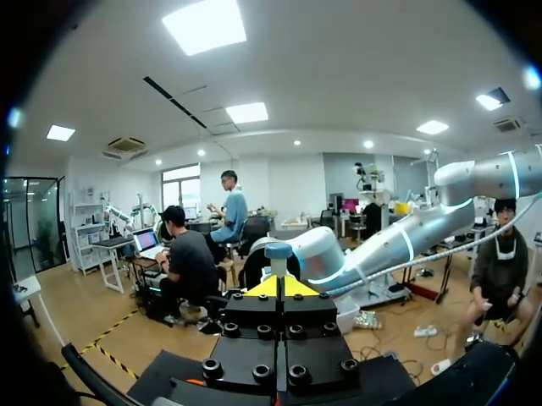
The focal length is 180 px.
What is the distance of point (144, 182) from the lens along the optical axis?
4517mm

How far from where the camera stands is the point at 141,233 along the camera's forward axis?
1.445 meters

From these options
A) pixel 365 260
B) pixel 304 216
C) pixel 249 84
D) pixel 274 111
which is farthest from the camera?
pixel 304 216

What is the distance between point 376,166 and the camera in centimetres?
503.6

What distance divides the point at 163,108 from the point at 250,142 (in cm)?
215.7

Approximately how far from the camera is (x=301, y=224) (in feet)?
10.638

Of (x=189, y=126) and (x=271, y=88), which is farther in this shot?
(x=189, y=126)

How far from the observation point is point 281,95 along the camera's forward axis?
2131 millimetres

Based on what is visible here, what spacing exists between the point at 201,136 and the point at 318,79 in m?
2.619

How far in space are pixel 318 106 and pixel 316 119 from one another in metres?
0.511

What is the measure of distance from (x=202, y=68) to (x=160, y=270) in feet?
8.647

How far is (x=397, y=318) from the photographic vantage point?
1276 mm

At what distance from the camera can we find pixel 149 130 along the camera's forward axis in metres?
2.354

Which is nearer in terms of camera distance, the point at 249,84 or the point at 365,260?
the point at 365,260

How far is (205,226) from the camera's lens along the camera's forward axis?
13.318ft

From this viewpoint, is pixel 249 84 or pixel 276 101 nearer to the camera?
pixel 249 84

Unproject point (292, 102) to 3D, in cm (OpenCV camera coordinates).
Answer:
(19.1, -165.3, 236.1)

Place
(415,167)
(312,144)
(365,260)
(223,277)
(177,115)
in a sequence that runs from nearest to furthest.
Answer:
(365,260) < (223,277) < (177,115) < (312,144) < (415,167)

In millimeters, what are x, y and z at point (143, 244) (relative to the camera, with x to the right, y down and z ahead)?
(-1391, 330, 1427)

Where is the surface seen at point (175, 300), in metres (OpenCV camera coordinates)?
(-1.091, 0.934, 1.485)

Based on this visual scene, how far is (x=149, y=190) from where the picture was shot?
15.744 feet

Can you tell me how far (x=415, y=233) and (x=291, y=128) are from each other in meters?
3.398

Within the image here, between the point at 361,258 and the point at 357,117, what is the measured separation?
10.794ft
